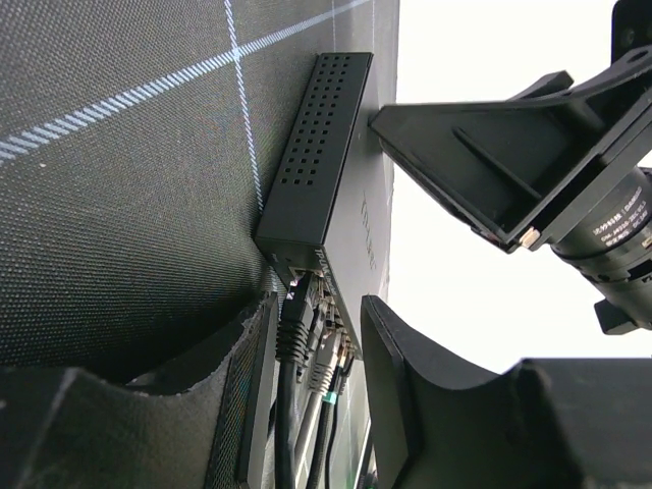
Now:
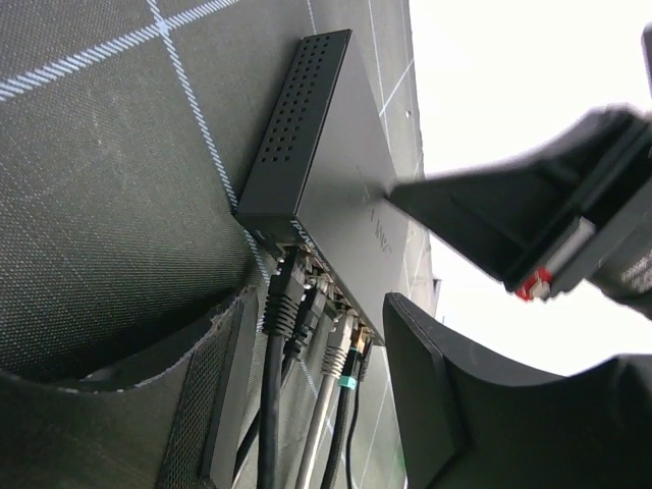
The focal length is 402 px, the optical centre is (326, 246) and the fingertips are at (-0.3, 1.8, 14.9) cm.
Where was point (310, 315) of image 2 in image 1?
[312, 337]
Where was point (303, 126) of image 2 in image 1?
[325, 150]
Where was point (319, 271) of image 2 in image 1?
[325, 294]
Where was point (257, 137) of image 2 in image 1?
[278, 154]
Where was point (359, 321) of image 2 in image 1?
[346, 338]
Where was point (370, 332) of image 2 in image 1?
[353, 347]
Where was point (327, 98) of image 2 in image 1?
[350, 124]
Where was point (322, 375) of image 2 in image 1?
[309, 392]
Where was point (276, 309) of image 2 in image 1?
[291, 335]
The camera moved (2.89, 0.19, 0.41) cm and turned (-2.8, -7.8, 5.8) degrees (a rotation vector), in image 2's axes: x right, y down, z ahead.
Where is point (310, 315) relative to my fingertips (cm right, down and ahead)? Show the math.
Same point in image 1: (312, 337)
Lens distortion: small
Corrected for the turn = (312, 337) rotated by (2.8, 7.8, -5.8) degrees = (375, 315)
Parallax in x = 375 - 310 = 65 px
Pixels from centre = 375 - 326 = 49 px
Depth = (focal length * move right - pixels from centre * move ahead) / parallax = (402 * 2.89 - 49 * 0.41) / 65 = (1161.78 - 20.09) / 65 = 1141.69 / 65 = 17.6 cm
Right of the camera = (x - centre x) * depth / focal length = (310 - 326) * 17.6 / 402 = -0.7 cm
Down from the camera = (y - centre y) * depth / focal length = (315 - 246) * 17.6 / 402 = 3.0 cm
From the fingertips = (right, down, depth) - fingertips = (-0.7, 3.0, 17.6) - (-0.3, 1.8, 14.9) = (-0.4, 1.2, 2.7) cm
If I closed now, would that point be between the fingertips? no
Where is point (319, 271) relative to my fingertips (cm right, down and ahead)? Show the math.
Same point in image 1: (325, 294)
Lens distortion: small
Corrected for the turn = (325, 294) rotated by (2.8, 7.8, -5.8) degrees = (384, 272)
Parallax in x = 384 - 319 = 65 px
Pixels from centre = 384 - 326 = 58 px
Depth = (focal length * move right - pixels from centre * move ahead) / parallax = (402 * 2.89 - 58 * 0.41) / 65 = (1161.78 - 23.78) / 65 = 1138 / 65 = 17.5 cm
Right of the camera = (x - centre x) * depth / focal length = (319 - 326) * 17.5 / 402 = -0.3 cm
Down from the camera = (y - centre y) * depth / focal length = (271 - 246) * 17.5 / 402 = 1.1 cm
From the fingertips = (right, down, depth) - fingertips = (-0.3, 1.1, 17.5) - (-0.3, 1.8, 14.9) = (0.0, -0.7, 2.6) cm
If I closed now, would that point be between the fingertips? no
